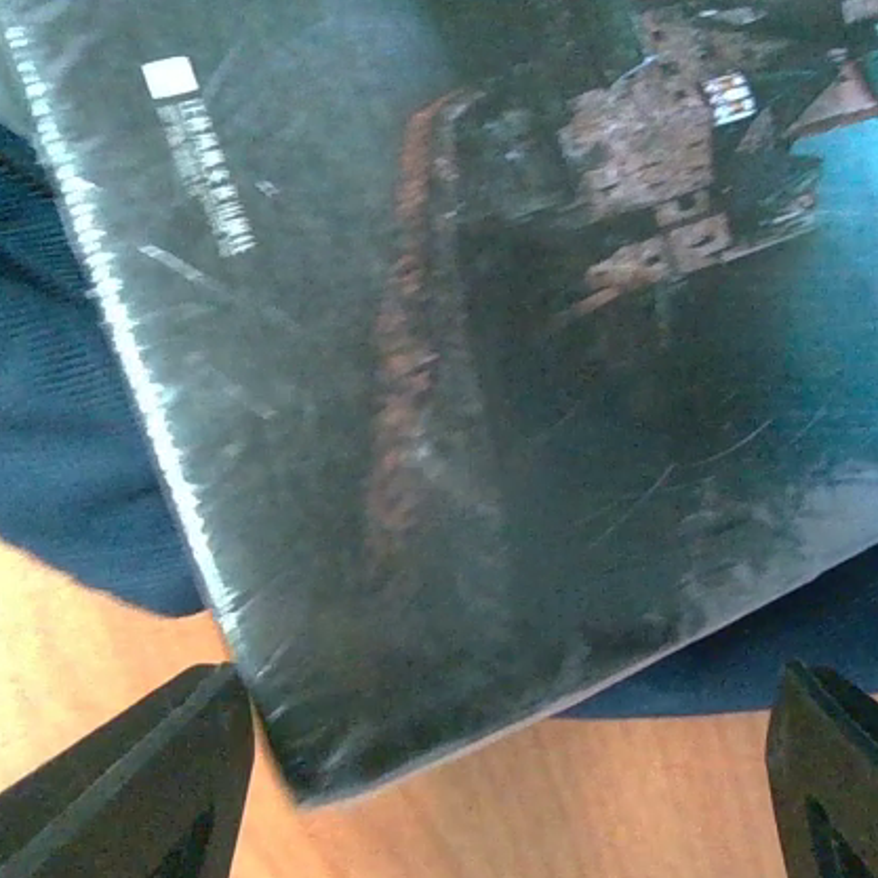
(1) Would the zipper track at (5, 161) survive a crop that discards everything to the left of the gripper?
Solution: no
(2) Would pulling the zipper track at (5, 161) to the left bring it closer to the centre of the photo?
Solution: no
